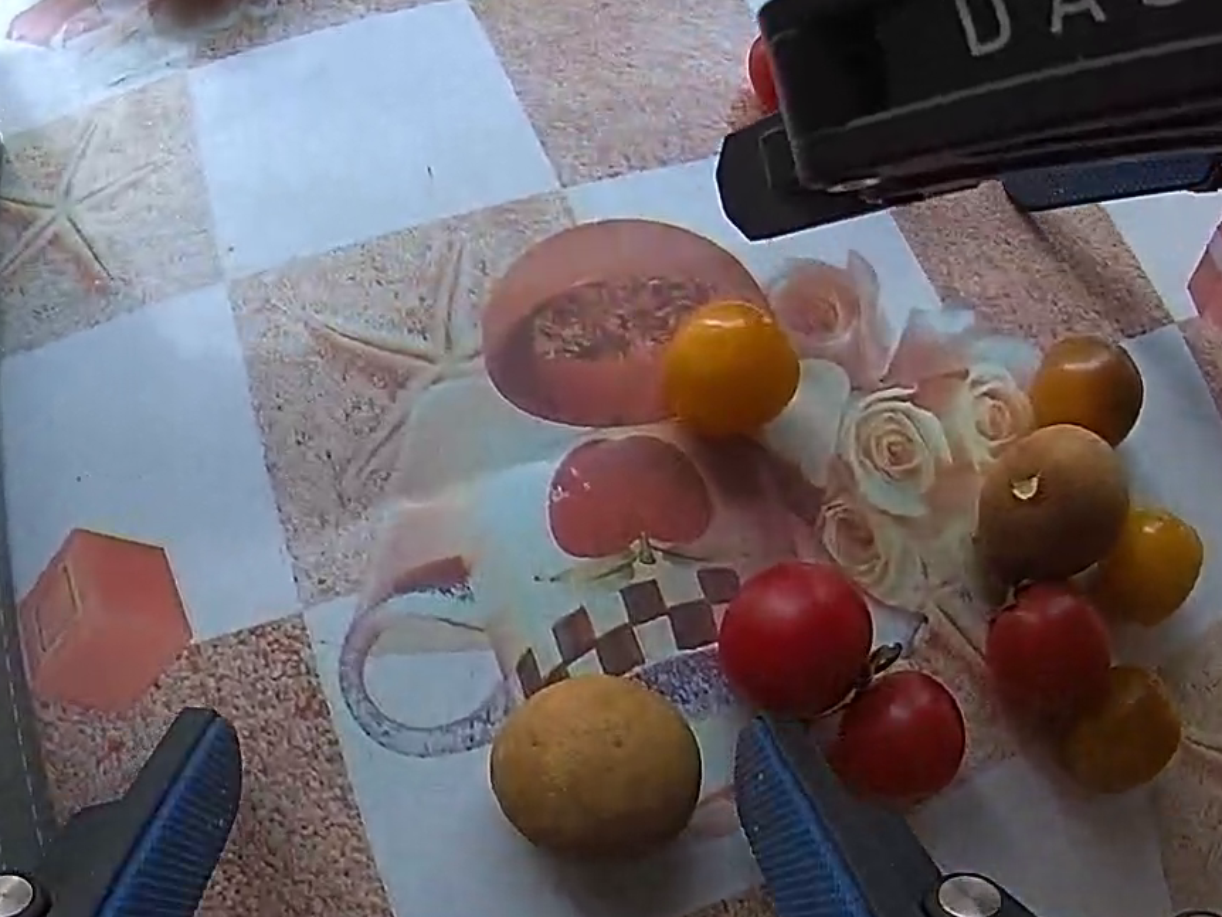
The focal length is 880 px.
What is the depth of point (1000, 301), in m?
0.154
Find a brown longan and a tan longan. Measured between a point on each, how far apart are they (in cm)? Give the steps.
Brown longan: pixel (1054, 503), depth ≈ 11.9 cm
Tan longan: pixel (596, 761), depth ≈ 10.6 cm
Gap across the image ≈ 8.4 cm
Depth gap = 11.9 - 10.6 = 1.3 cm
Straight-line distance = √(gap across the image² + depth gap²) = √(8.4² + 1.3²) = 8.5 cm
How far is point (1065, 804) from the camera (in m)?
0.122
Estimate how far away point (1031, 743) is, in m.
0.126
